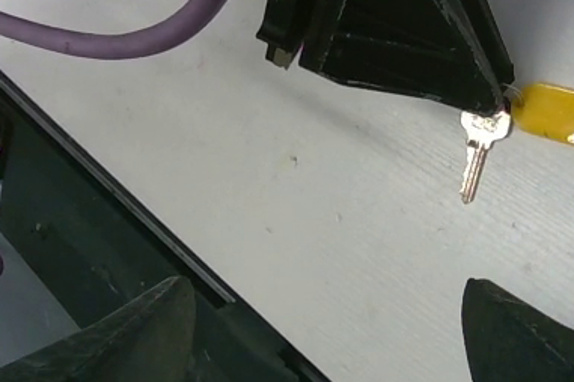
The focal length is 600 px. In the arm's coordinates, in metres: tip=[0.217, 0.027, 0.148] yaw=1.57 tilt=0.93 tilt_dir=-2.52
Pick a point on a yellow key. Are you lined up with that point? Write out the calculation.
Yellow key: at (573, 118)
Where the gripper would land if lowered vertically: (534, 218)
Error right in the picture ≈ 0.015 m
Error up in the picture ≈ 0.044 m
Picture right, in the arm's axes = (cos(yaw), sin(yaw)) = (cos(1.57), sin(1.57)) = (0.001, 1.000)
Picture up, in the arm's axes = (-sin(yaw), cos(yaw)) = (-1.000, 0.001)
Move = error right × picture right + error up × picture up = 0.015 × (0.001, 1.000) + 0.044 × (-1.000, 0.001) = (-0.044, 0.015) m
New position = tip + move = (0.217, 0.027) + (-0.044, 0.015) = (0.173, 0.042) m
Length of the move = √((-0.044)² + 0.015²) = 0.046 m
Lined up (within 0.02 m)? 0.046 ≥ 0.02, so no
